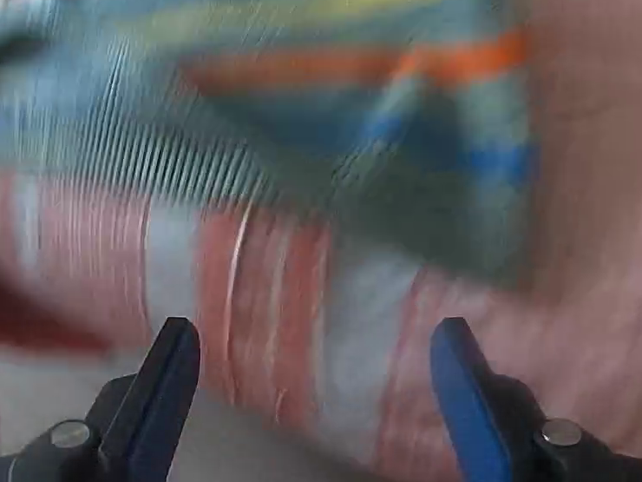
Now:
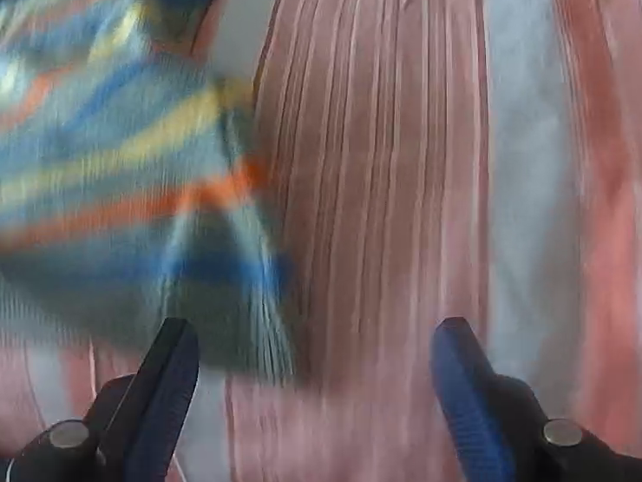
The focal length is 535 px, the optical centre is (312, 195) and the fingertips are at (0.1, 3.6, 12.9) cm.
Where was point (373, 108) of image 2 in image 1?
[623, 24]
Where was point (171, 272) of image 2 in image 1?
[378, 142]
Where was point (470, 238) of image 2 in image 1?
out of view
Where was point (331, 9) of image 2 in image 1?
out of view
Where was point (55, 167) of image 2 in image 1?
[230, 6]
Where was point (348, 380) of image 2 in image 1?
[562, 297]
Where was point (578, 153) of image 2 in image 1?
out of view
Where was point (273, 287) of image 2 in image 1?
[512, 178]
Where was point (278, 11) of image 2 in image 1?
out of view
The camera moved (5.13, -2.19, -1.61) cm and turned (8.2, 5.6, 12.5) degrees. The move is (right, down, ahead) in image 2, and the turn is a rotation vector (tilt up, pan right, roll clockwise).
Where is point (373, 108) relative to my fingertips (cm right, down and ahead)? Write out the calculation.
In image 1: (623, 24)
Lens distortion: too large to triangulate
Depth by eye ≈ 17.6 cm
Right of the camera = (x - centre x) * depth / focal length = (373 - 312) * 17.6 / 535 = 2.0 cm
Down from the camera = (y - centre y) * depth / focal length = (108 - 195) * 17.6 / 535 = -2.9 cm
From the fingertips = (right, down, depth) - fingertips = (2.0, -2.9, 17.6) - (0.1, 3.6, 12.9) = (1.9, -6.5, 4.7) cm
Between the fingers? no
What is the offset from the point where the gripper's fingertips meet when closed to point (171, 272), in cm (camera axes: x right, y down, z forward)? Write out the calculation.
In image 1: (378, 142)
Lens distortion: small
Without the rotation = (378, 142) rotated by (-8.2, -5.6, -12.5) degrees = (321, 211)
Disparity in x = 321 - 171 = 150 px
Pixels from centre = 321 - 312 = 9 px
Depth = (focal length * move right - pixels from centre * move ahead) / disparity = (535 * 5.13 - 9 * (-1.61)) / 150 = (2744.55 - (-14.49)) / 150 = 2759.04 / 150 = 18.4 cm
Right of the camera ≈ -5.0 cm
Down from the camera ≈ 2.7 cm
From the fingertips = (right, down, depth) - fingertips = (-5.0, 2.7, 18.4) - (0.1, 3.6, 12.9) = (-5.1, -0.9, 5.5) cm
Between the fingers? no
